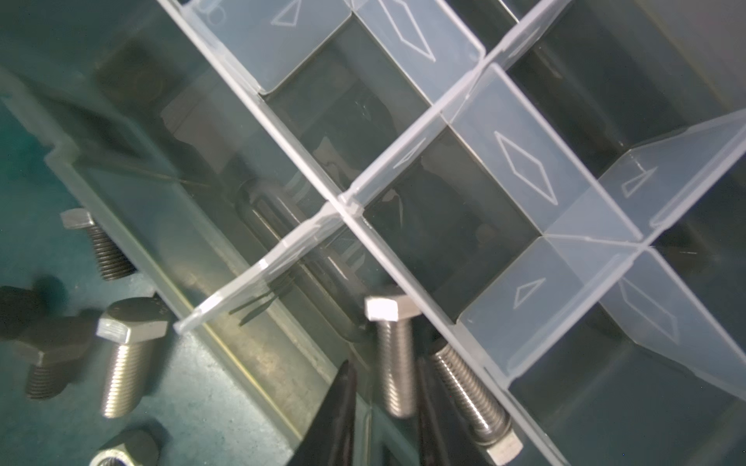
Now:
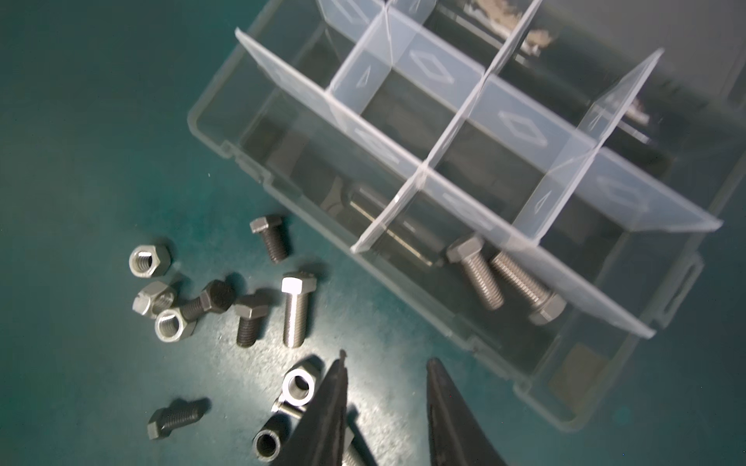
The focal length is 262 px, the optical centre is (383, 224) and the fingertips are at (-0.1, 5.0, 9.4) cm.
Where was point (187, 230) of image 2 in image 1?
out of view
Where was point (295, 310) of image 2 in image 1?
[120, 366]
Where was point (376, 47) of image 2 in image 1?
out of view
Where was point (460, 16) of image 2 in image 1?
out of view
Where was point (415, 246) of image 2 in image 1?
[333, 292]
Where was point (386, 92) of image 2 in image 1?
[336, 49]
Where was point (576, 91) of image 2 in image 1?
[609, 120]
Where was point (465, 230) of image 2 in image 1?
[394, 284]
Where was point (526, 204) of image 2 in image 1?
[501, 277]
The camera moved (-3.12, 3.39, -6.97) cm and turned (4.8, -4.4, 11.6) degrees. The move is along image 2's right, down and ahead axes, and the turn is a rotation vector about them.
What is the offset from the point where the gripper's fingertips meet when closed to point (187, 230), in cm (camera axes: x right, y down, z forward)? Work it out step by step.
Same point in image 1: out of view, so can't triangulate
Estimated depth ≈ 22.3 cm
Right of the camera ≈ -16.9 cm
Down from the camera ≈ 0.5 cm
From the fingertips = (right, down, depth) - fingertips = (-16.9, 0.5, 22.3) - (-0.1, 5.0, 9.4) = (-16.8, -4.5, 12.9) cm
If I closed now, would that point be between the fingertips? no
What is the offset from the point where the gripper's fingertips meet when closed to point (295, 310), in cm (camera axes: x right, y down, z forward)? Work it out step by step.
Same point in image 1: (120, 366)
Lens distortion: small
Corrected for the turn = (120, 366) rotated by (-4.8, 4.4, -11.6) degrees = (179, 433)
Parallax in y = 433 - 310 = 123 px
Pixels from centre = 433 - 224 = 209 px
Depth = (focal length * move down - pixels from centre * move ahead) / parallax = (262 * 3.39 - 209 * (-6.97)) / 123 = (888.18 - (-1456.73)) / 123 = 2344.91 / 123 = 19.1 cm
Right of the camera ≈ -6.5 cm
Down from the camera ≈ 5.9 cm
From the fingertips = (right, down, depth) - fingertips = (-6.5, 5.9, 19.1) - (-0.1, 5.0, 9.4) = (-6.4, 0.9, 9.7) cm
If I closed now, would that point be between the fingertips? no
